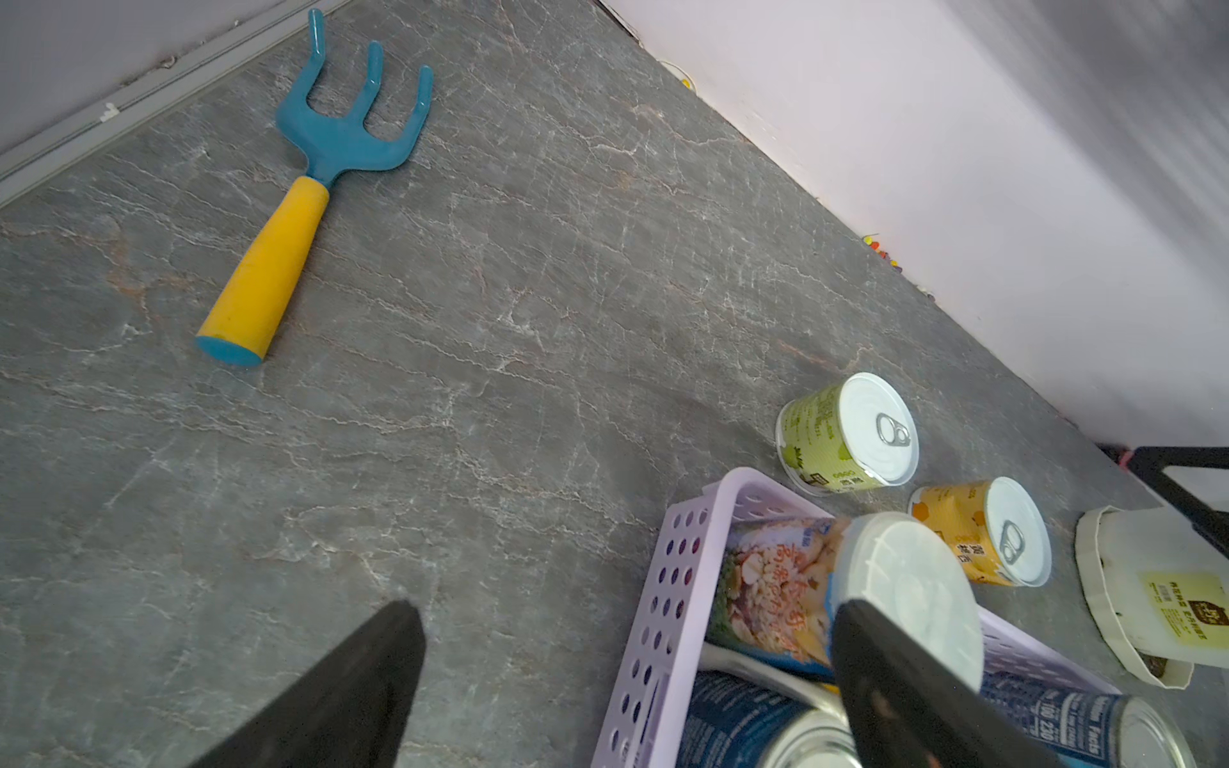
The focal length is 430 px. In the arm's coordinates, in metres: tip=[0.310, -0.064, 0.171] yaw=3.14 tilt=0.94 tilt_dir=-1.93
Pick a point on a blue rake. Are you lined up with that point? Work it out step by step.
Blue rake: pixel (299, 200)
Where the gripper would land, going straight down: (492, 589)
Offset right in the image ≈ -0.124 m
Offset up in the image ≈ 0.184 m
Image right, in the arm's axes = (cos(yaw), sin(yaw)) = (cos(3.14), sin(3.14)) = (-1.000, 0.002)
Image up, in the arm's axes = (-sin(yaw), cos(yaw)) = (-0.002, -1.000)
Move = offset right · image right + offset up · image up = -0.124 · (-1.000, 0.002) + 0.184 · (-0.002, -1.000) = (0.124, -0.184) m
New position = tip + move = (0.310, -0.064) + (0.124, -0.184) = (0.434, -0.248) m
Distance to move = √(0.124² + (-0.184)²) = 0.222 m
Lined up (within 0.02 m)? 0.222 ≥ 0.02, so no
